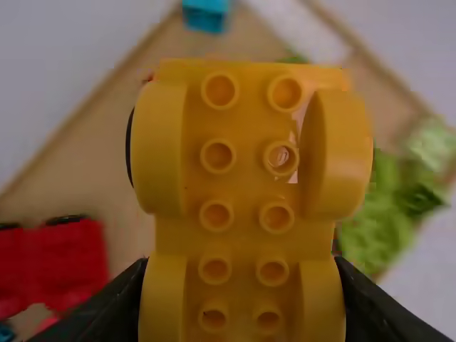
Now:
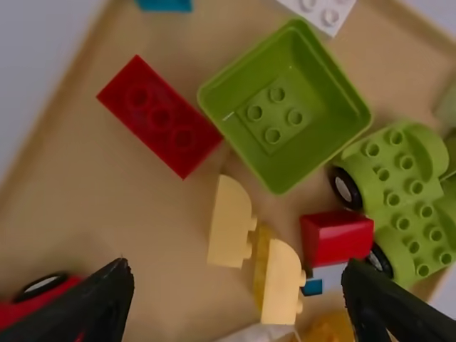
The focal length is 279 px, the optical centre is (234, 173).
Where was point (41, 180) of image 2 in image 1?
[84, 136]
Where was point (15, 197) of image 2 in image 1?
[59, 146]
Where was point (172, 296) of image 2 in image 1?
hidden
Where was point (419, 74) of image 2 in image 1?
[396, 114]
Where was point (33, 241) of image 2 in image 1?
[65, 184]
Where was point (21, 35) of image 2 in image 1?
[97, 23]
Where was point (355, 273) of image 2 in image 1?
on the gripper
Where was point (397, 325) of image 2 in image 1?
on the gripper
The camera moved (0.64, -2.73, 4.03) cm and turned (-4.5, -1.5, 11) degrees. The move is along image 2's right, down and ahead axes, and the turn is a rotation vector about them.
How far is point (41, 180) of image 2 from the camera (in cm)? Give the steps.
In image 1: (84, 136)
Lens distortion: small
Without the rotation = (84, 136) rotated by (4.5, 1.5, -11) degrees = (86, 143)
Parallax in x = 86 - 41 = 45 px
Pixels from centre = 86 - 234 = -148 px
Depth = (focal length × move right - pixels from centre × move ahead) / parallax = (279 × 0.64 - (-148) × 4.03) / 45 = (178.56 - (-596.44)) / 45 = 775 / 45 = 17.2 cm
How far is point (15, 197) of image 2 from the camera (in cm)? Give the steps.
In image 1: (59, 146)
Lens distortion: small
Without the rotation = (59, 146) rotated by (4.5, 1.5, -11) degrees = (64, 157)
Parallax in x = 64 - 15 = 49 px
Pixels from centre = 64 - 234 = -170 px
Depth = (focal length × move right - pixels from centre × move ahead) / parallax = (279 × 0.64 - (-170) × 4.03) / 49 = (178.56 - (-685.1)) / 49 = 863.66 / 49 = 17.6 cm
